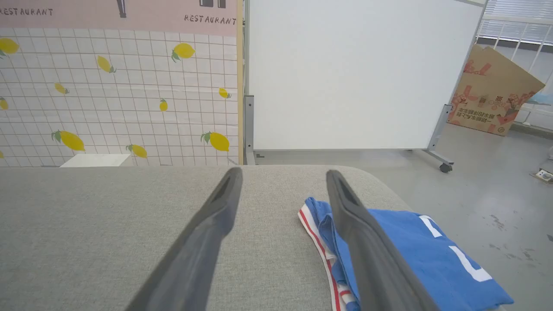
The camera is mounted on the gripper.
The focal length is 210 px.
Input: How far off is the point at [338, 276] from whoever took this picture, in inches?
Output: The depth is 9.1in.
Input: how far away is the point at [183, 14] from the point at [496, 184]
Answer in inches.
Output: About 63.7in, straight-line.
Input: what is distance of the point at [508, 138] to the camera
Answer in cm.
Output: 168.6cm or so.
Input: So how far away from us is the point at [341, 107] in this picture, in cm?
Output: Depth: 110.8cm.
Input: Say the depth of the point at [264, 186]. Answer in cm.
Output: I'd estimate 38.8cm.
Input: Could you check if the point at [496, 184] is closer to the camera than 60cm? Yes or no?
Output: No
